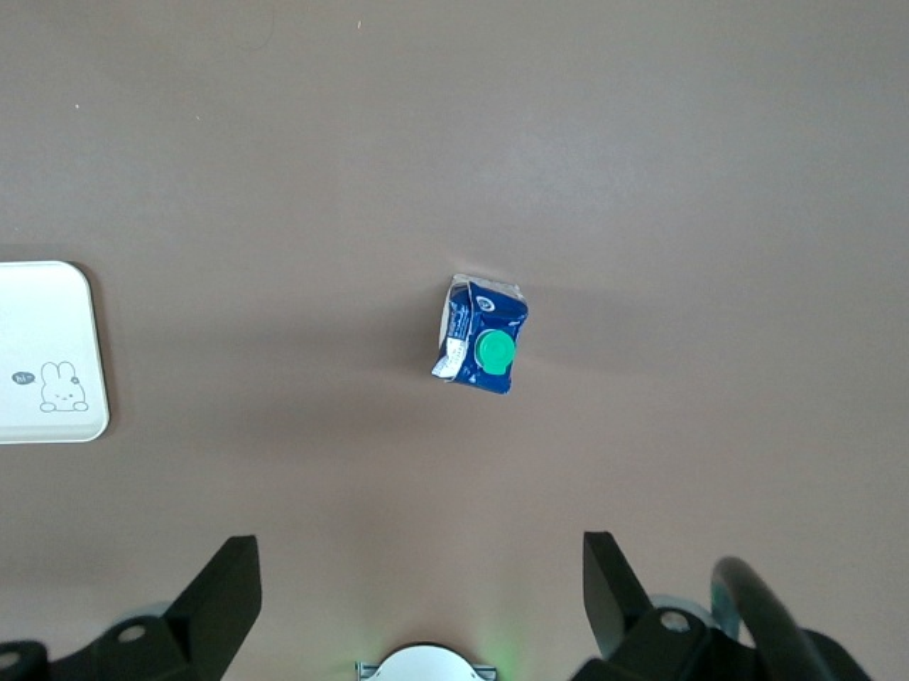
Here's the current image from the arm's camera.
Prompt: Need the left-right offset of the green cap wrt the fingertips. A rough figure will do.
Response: right by 42mm

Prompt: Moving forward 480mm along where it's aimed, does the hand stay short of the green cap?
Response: no

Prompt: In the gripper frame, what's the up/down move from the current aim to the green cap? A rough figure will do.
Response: up by 18mm

